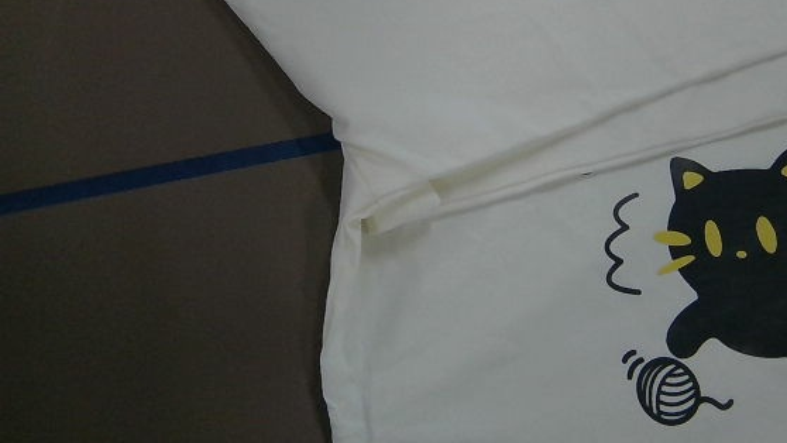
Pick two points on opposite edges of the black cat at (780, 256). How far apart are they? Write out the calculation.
Physical size: about 11.0 cm
Opposite edges: (780, 154), (780, 357)
Size in the image = 357 - 154 = 203 px
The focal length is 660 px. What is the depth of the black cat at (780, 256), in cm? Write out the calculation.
Depth = focal length * physical size / size in the image = 660 * 11.0 / 203 = 35.8 cm
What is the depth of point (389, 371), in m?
0.31
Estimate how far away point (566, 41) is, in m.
0.37
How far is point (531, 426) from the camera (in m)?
0.31
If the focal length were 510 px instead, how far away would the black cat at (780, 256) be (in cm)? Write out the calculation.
Depth = focal length * physical size / size in the image = 510 * 11.0 / 203 = 27.6 cm
